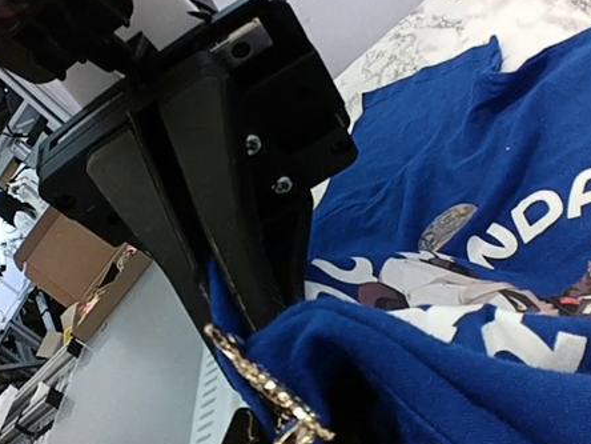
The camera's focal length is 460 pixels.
1. From the camera, how far is the brooch at (269, 402)?
0.083 m.
2. Distance of point (474, 182) from camera < 0.1 m? True or false?
False.
3. the depth at point (56, 331)?
2.933 m.
4. Tell me the distance from the viewpoint to point (401, 407).
0.075 m.
5. Find the distance between point (269, 184) and the camera.
0.147 m.
6. Determine whether point (483, 68) or point (89, 391) is closer to the camera.
Point (483, 68).
7. What's the z-distance of point (208, 406) from the camera?
0.333 m.
